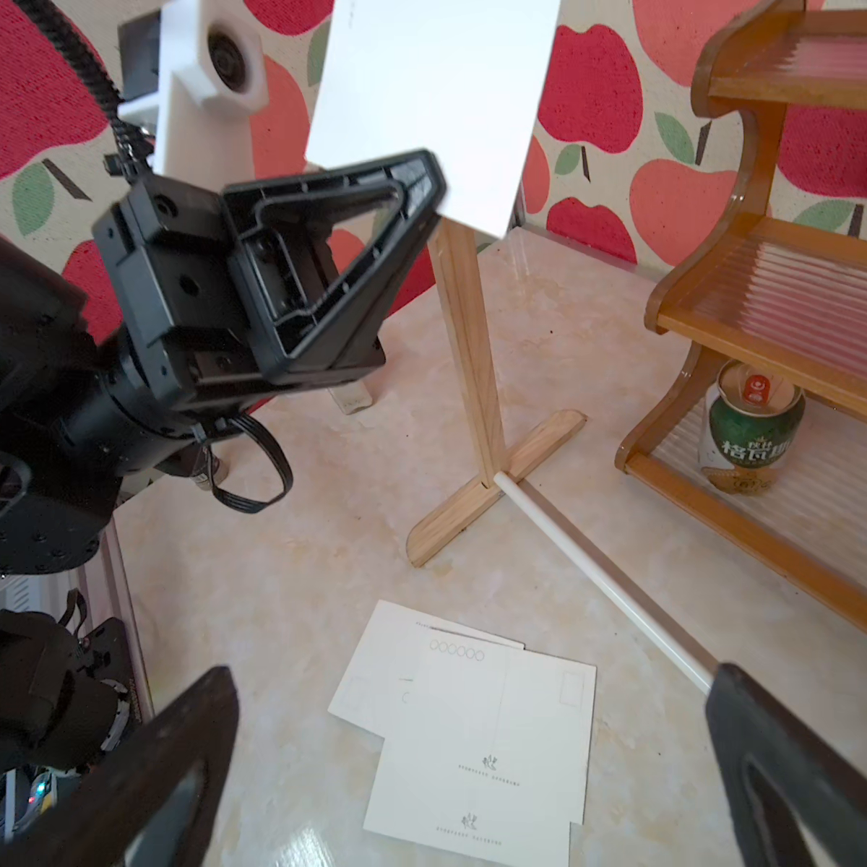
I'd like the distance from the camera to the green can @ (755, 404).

Roughly 34.8 cm.

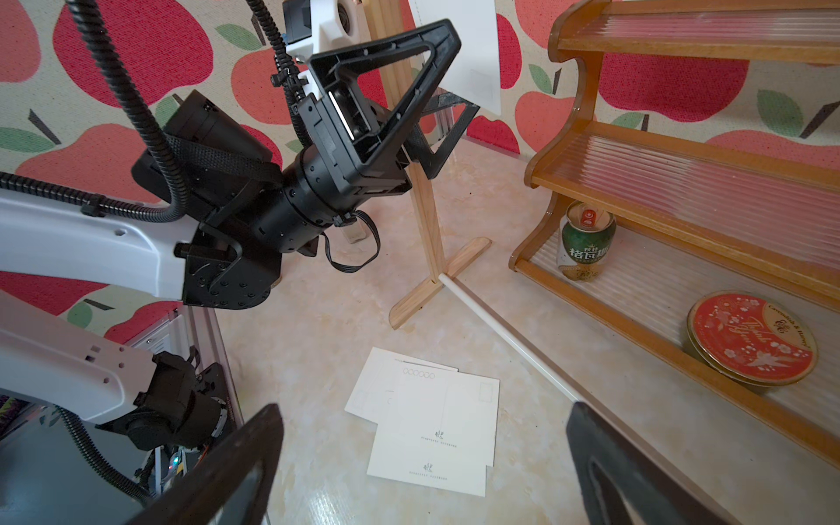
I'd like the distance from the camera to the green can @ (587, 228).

Roughly 36.6 cm.

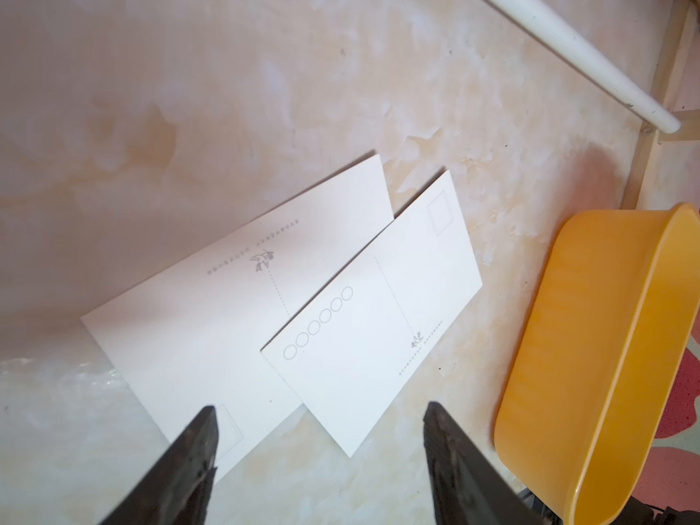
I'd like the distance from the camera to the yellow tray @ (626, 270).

Roughly 21.2 cm.

